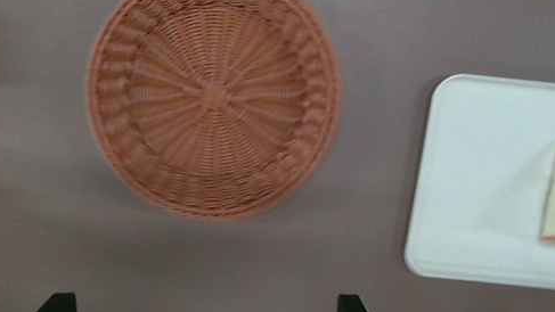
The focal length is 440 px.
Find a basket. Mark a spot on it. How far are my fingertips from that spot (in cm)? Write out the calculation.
Where the fingertips would meet: at (210, 300), depth ≈ 16.3 cm
Basket: at (213, 90), depth ≈ 54.7 cm
Ahead = object depth − fingertip depth = 54.7 − 16.3 = 38.4 cm
Right of the fingertips ≈ -2.5 cm
Down from the fingertips ≈ -13.6 cm
Total distance = √(ahead² + right² + down²) = √(38.4² + (-2.5)² + (-13.6)²) = 40.8 cm
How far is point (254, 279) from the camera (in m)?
0.604
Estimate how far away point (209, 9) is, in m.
0.529
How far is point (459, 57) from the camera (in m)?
0.545
